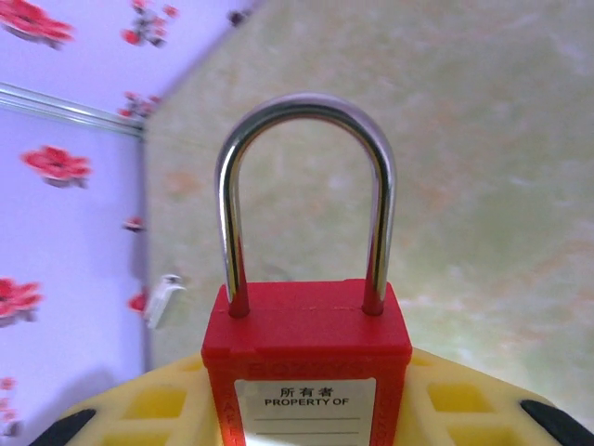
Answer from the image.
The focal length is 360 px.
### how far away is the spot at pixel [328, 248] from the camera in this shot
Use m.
About 0.408 meters.

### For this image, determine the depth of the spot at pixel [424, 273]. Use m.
About 0.329 meters.

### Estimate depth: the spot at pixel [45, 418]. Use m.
About 0.624 meters.

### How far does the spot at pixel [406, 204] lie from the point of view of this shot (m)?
About 0.346 meters.

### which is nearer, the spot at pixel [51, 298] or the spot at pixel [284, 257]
The spot at pixel [284, 257].

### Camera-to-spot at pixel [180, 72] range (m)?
About 0.701 meters.

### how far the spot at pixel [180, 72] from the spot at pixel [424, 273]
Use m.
About 0.612 meters.

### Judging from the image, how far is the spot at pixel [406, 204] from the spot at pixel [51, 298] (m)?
About 0.676 meters.

